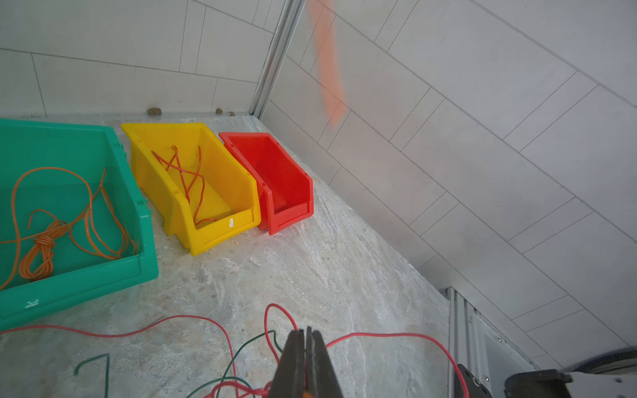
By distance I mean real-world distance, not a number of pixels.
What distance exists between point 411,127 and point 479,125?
124 mm

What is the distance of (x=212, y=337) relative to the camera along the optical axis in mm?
243

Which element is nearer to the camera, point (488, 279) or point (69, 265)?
point (69, 265)

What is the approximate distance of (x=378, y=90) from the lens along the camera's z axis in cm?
53.8

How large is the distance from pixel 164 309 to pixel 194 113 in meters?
0.432

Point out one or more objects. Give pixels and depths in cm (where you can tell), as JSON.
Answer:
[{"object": "reddish cable", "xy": [203, 184]}, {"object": "yellow bin", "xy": [217, 232], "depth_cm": 29.3}, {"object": "green bin", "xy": [79, 285], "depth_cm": 18.4}, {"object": "red bin", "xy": [290, 214], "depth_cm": 38.8}]

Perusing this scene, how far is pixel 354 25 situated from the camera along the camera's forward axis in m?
0.521

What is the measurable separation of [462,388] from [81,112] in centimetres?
76.6

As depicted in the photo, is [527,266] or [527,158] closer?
[527,158]

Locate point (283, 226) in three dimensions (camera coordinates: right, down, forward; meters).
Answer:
(-0.059, 0.043, 0.369)

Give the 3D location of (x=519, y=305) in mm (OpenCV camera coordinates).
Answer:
(455, 226, 527)

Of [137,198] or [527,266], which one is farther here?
[527,266]

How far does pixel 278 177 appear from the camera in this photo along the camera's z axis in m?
0.456

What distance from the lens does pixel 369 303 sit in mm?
402

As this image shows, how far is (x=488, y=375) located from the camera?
0.427 meters

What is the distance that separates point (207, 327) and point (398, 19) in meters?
0.604

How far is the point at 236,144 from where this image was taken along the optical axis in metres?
0.401

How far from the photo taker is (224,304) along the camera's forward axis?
0.273m
